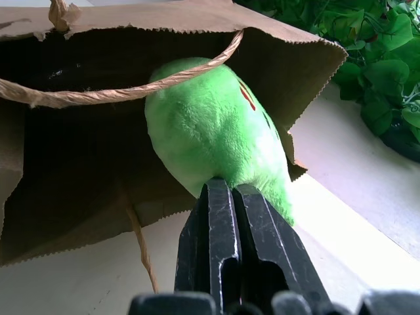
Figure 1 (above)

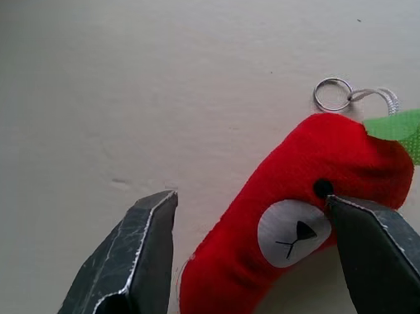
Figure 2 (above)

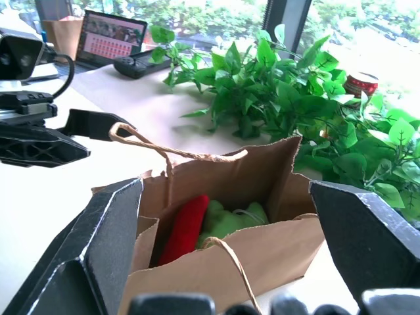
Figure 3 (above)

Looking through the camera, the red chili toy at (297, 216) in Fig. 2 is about eleven centimetres away.
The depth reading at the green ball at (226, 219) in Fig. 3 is twenty-seven centimetres.
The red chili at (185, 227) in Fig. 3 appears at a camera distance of twenty-six centimetres.
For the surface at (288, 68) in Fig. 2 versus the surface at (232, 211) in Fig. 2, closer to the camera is the surface at (232, 211) in Fig. 2.
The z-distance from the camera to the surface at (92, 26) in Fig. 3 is eighty-eight centimetres.
